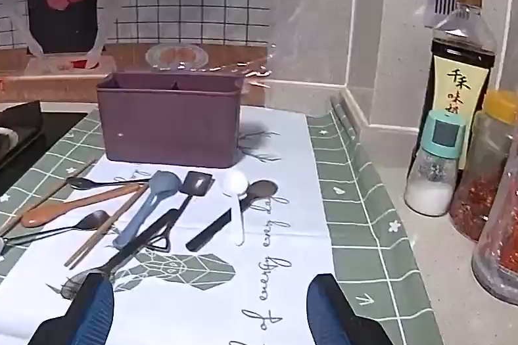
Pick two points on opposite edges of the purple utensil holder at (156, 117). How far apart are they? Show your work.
True size ≈ 18.2 cm
Opposite edges: (99, 113), (239, 122)
Size in the image = √((239 − 99)² + (122 − 113)²) = 140 px
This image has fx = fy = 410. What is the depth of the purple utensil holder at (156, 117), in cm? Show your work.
Distance from the camera = focal length × true size ÷ size in the image = 410 × 18.2 ÷ 140 = 53.3 cm
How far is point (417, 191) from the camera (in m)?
0.43
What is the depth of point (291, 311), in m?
0.31
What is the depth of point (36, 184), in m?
0.48
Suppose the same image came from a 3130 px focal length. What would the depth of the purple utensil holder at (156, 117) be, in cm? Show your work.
Distance from the camera = focal length × true size ÷ size in the image = 3130 × 18.2 ÷ 140 = 406.9 cm
